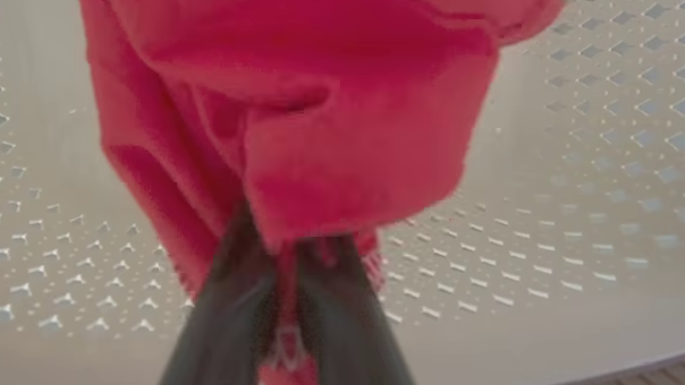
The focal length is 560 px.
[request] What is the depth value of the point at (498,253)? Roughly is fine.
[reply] Roughly 20 centimeters from the viewpoint.
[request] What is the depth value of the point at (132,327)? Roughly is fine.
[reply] Roughly 17 centimeters from the viewpoint.
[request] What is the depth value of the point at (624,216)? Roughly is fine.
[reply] Roughly 19 centimeters from the viewpoint.
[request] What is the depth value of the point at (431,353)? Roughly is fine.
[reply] Roughly 16 centimeters from the viewpoint.
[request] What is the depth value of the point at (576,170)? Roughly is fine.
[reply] Roughly 21 centimeters from the viewpoint.
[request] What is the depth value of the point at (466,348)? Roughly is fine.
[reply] Roughly 16 centimeters from the viewpoint.
